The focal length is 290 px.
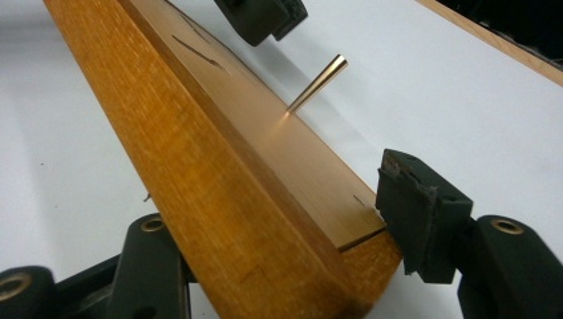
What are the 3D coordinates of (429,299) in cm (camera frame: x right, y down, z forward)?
(6.9, 6.5, 13.3)

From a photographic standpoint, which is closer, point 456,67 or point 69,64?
point 69,64

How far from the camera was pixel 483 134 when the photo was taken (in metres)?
0.212

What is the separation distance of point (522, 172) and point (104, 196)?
0.846ft

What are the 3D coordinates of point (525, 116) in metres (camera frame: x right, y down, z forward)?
(0.200, -0.036, 0.234)

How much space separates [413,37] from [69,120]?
0.303 meters

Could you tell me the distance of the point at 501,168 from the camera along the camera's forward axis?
19.3 centimetres

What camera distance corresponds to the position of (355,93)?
0.219 meters

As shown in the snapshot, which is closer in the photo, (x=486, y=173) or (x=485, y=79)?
(x=486, y=173)

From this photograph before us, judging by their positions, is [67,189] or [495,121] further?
[495,121]

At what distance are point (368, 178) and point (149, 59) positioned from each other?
136 millimetres

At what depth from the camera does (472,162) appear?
19.2cm

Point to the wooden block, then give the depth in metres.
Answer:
(219, 193), 0.056 metres

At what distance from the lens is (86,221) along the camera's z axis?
0.135 metres

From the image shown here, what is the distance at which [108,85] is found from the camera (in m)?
0.076

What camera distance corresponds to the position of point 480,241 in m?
0.064

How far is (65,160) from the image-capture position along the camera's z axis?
0.503 ft
